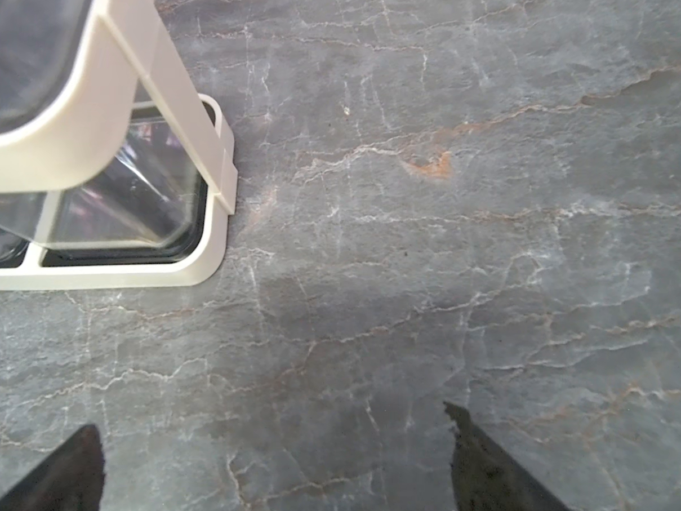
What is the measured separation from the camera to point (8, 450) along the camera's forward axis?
0.134 metres

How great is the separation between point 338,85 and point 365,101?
0.63 inches

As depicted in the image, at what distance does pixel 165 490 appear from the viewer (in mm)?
132

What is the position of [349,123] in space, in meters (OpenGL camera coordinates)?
(0.003, 0.059, -0.180)

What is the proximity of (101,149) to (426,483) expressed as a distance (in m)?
0.135

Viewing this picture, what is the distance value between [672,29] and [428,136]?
0.117 meters

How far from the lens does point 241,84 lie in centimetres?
18.9

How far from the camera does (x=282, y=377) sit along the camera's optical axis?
0.144 m

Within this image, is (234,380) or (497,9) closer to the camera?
(234,380)

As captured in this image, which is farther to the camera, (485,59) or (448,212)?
(485,59)

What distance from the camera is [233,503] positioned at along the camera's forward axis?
131 millimetres

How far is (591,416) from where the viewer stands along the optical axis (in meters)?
0.142

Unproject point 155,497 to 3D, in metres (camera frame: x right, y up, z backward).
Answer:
(-0.067, -0.081, -0.131)

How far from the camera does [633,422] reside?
14.2 cm

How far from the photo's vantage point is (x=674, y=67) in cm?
18.6

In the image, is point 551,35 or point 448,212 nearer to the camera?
point 448,212

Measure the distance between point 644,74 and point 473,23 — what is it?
0.074m

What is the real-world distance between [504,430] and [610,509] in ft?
0.105

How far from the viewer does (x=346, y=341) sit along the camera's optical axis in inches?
5.86

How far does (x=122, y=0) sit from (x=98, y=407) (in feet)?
0.447

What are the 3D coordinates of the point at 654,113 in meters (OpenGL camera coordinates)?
(0.126, 0.055, -0.178)

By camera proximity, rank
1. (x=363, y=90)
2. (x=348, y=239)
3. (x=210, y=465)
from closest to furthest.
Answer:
(x=210, y=465) < (x=348, y=239) < (x=363, y=90)

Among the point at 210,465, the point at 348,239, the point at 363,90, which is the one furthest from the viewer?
the point at 363,90
